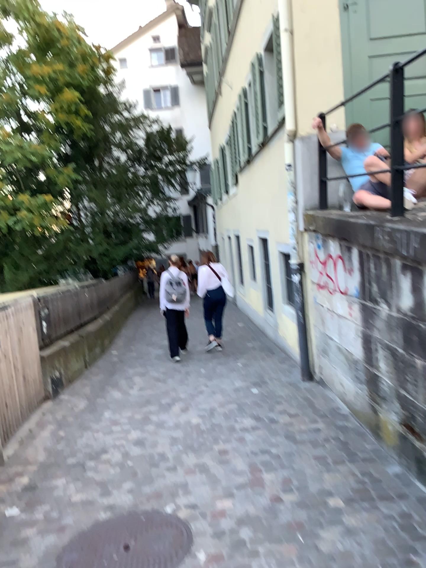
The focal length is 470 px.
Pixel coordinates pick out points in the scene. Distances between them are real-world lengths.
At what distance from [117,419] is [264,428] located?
1.55 metres

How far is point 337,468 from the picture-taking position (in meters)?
3.16

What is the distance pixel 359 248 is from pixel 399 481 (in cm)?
157

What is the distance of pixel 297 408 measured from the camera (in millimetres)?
4457

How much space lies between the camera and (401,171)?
3.04 meters

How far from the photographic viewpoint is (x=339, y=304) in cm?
413

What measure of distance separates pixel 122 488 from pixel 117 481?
4.7 inches

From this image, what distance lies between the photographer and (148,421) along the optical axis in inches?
180

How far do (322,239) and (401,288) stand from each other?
1719 mm

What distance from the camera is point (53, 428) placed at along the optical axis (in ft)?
15.2

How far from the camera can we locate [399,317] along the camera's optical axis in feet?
9.57

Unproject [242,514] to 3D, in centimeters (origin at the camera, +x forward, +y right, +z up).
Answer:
(275, 17, -138)

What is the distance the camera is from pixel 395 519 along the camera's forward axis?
8.35 ft

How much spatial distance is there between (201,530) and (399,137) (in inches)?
106

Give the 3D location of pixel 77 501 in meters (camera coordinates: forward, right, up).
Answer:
(3.13, -0.89, -1.49)

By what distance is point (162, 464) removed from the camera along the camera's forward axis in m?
3.57

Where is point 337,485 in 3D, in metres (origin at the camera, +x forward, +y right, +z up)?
(2.94, 0.78, -1.29)
